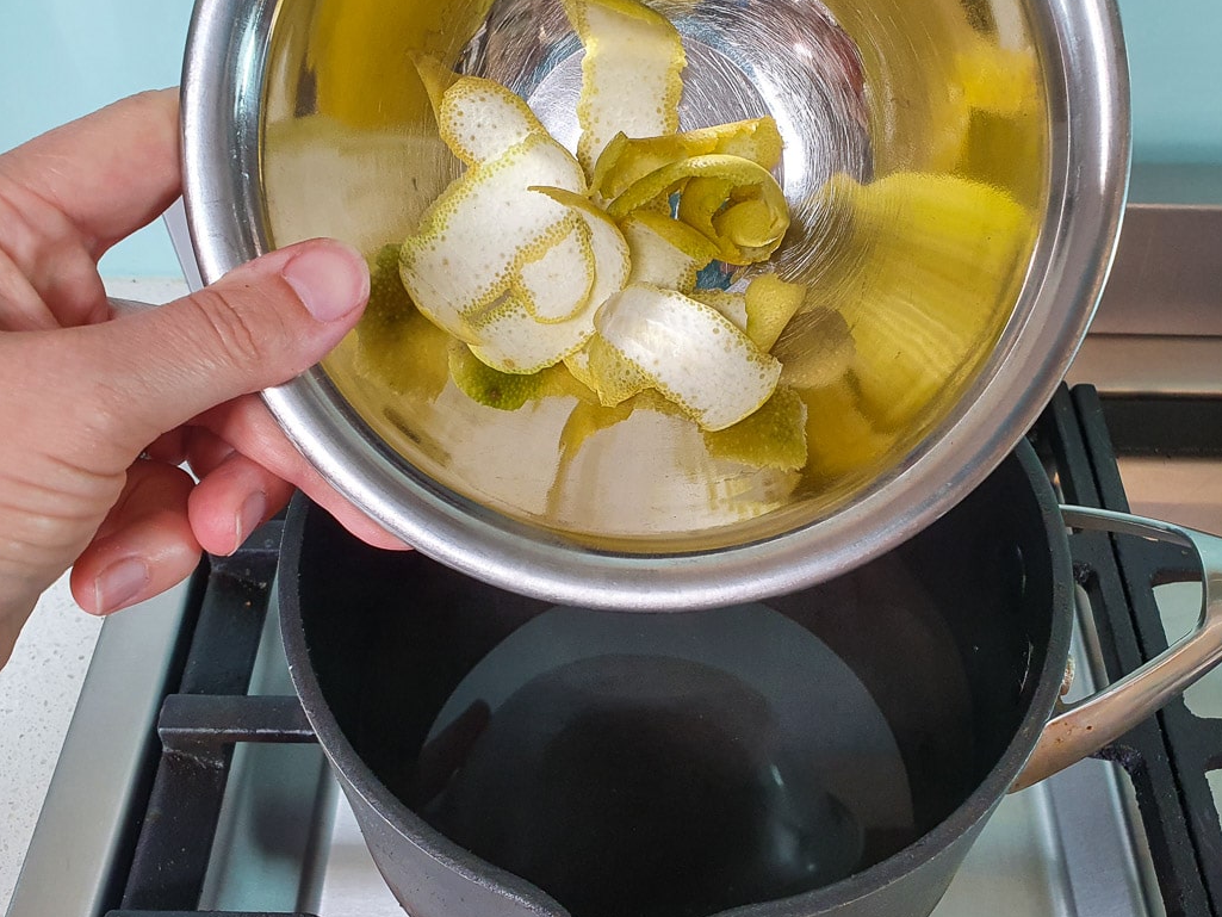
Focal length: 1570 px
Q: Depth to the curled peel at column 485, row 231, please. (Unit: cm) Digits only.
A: 31.4
